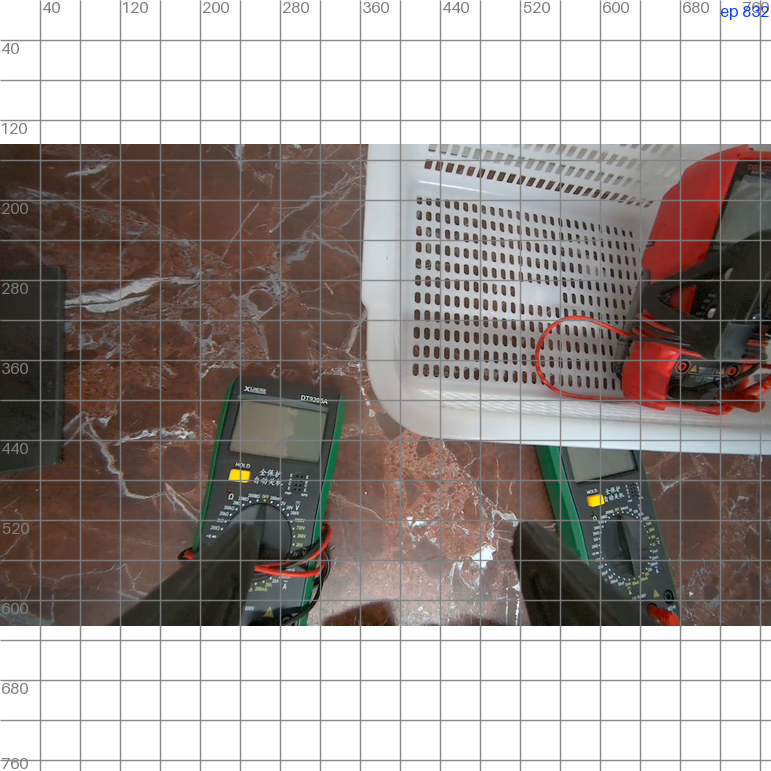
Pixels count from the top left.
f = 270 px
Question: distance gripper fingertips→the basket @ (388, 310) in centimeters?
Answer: 9.5 cm

